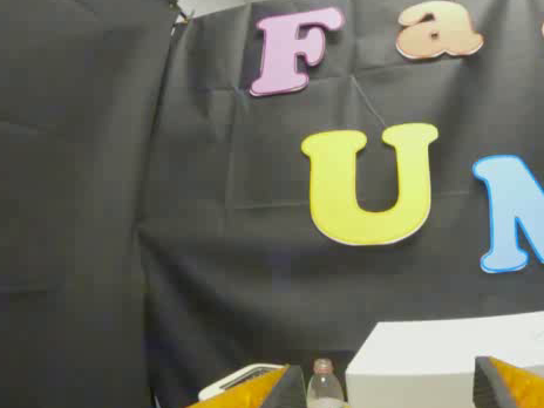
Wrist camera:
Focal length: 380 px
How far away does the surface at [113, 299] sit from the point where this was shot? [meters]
Roughly 0.943 m
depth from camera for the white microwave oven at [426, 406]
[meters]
Roughly 0.416 m
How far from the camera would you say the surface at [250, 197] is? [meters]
Roughly 0.998 m
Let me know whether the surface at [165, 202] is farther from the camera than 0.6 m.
Yes
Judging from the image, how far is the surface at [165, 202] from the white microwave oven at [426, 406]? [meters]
Roughly 0.892 m
